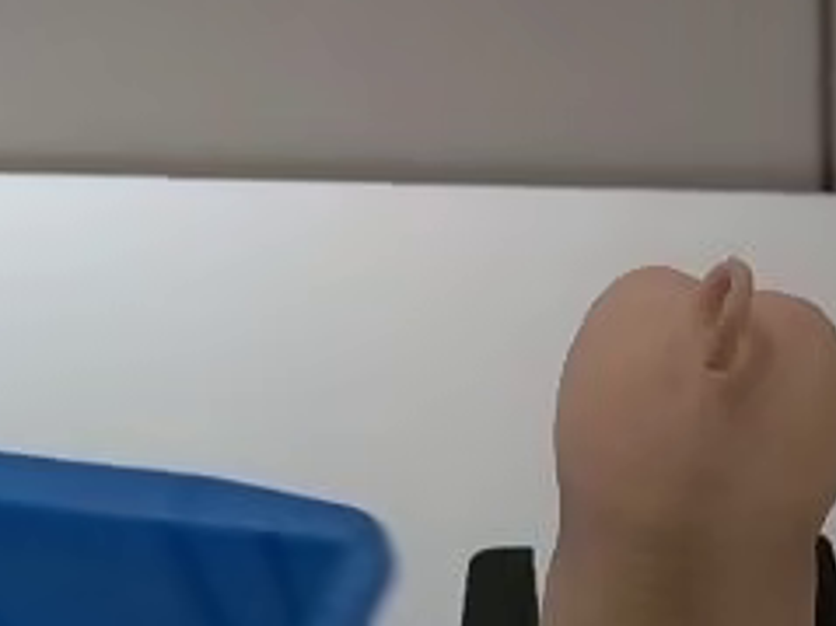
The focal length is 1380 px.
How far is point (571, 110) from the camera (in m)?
0.502
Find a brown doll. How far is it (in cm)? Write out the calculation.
Pixel: (704, 417)
Opposite edges: (555, 563), (813, 584)
Apparent size = sqrt((813 - 555)^2 + (584 - 563)^2) = 259 px
True size: about 2.7 cm
Depth = focal length * true size / apparent size = 1380 * 2.7 / 259 = 14.4 cm
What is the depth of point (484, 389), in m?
0.431
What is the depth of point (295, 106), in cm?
52.7
